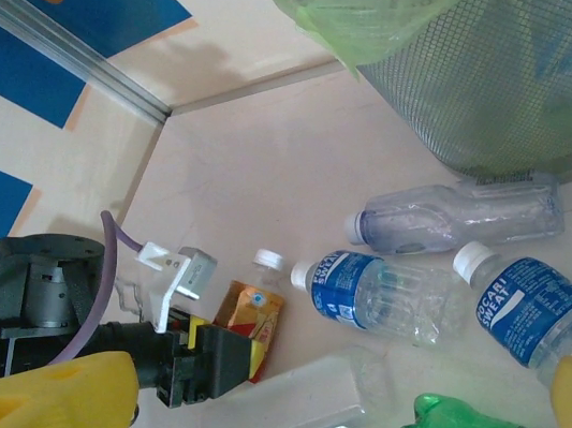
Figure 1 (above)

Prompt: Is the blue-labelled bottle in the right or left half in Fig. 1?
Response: right

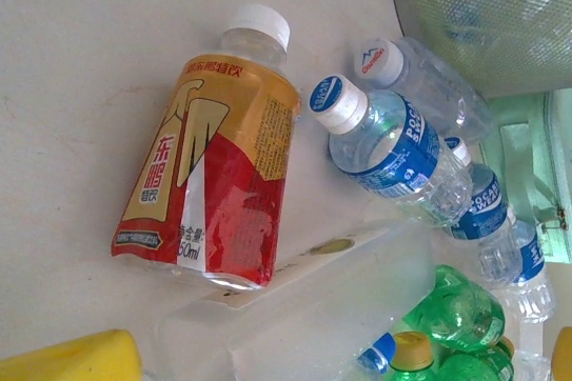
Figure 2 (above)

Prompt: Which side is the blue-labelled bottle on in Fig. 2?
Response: right

